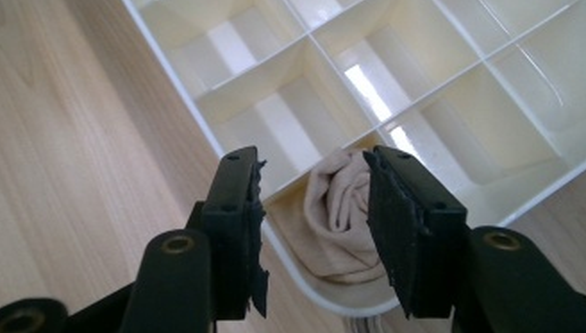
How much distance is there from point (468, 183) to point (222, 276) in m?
0.190

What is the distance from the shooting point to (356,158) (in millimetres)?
175

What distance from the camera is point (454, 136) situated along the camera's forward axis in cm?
23.1

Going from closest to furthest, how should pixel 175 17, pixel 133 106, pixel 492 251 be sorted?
pixel 492 251 < pixel 175 17 < pixel 133 106

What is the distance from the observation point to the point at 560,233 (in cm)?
22.4

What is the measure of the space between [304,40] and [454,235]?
0.477 ft

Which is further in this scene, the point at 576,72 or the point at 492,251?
the point at 576,72

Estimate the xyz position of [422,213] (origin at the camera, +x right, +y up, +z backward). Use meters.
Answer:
(0.023, -0.009, -0.071)

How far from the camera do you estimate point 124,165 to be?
228mm

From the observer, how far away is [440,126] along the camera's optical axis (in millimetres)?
232

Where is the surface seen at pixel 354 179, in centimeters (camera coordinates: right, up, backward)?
(2.7, -0.6, -17.2)

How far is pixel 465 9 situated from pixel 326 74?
0.113m

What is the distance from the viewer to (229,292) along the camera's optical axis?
0.076m

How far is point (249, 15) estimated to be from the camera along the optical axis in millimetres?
242

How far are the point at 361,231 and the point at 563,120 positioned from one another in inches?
6.09

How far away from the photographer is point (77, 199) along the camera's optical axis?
22.4cm

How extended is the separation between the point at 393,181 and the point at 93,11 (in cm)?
24.5

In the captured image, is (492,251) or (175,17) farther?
(175,17)

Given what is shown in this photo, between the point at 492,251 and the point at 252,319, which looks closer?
the point at 492,251

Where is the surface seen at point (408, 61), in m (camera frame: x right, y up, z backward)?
(0.071, 0.064, -0.238)

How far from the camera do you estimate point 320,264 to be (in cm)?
16.9

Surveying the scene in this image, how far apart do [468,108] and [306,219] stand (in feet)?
0.391

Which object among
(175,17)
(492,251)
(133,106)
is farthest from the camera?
(133,106)
